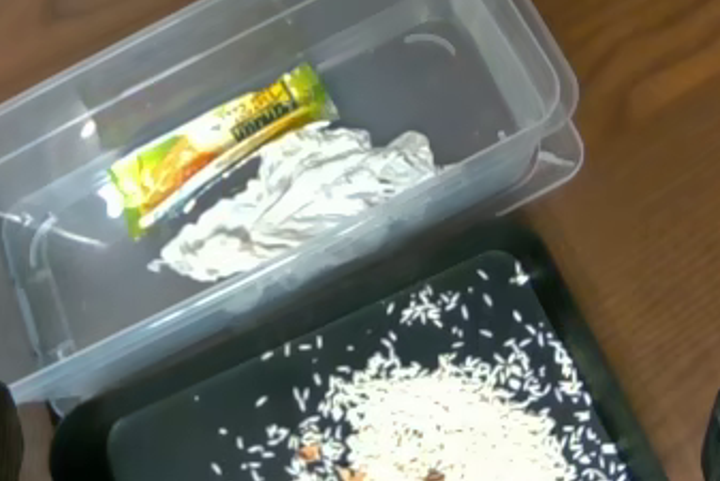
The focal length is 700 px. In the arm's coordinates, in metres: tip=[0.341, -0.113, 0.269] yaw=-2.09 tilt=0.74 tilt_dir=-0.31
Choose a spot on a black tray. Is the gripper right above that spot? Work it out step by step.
Black tray: pixel (137, 450)
Where the gripper would land: (454, 414)
Gap right in the picture ≈ -0.171 m
Gap up in the picture ≈ -0.021 m
Picture right, in the arm's axes = (cos(yaw), sin(yaw)) = (cos(-2.09), sin(-2.09)) = (-0.496, -0.868)
Picture up, in the arm's axes = (-sin(yaw), cos(yaw)) = (0.868, -0.496)
Move = gap right × picture right + gap up × picture up = -0.171 × (-0.496, -0.868) + (-0.021) × (0.868, -0.496) = (0.067, 0.159) m
Goal = tip + move = (0.341, -0.113) + (0.067, 0.159) = (0.408, 0.046) m
Distance to move = √(0.067² + 0.159²) = 0.173 m
Lined up (within 0.02 m)? 0.173 ≥ 0.02, so no
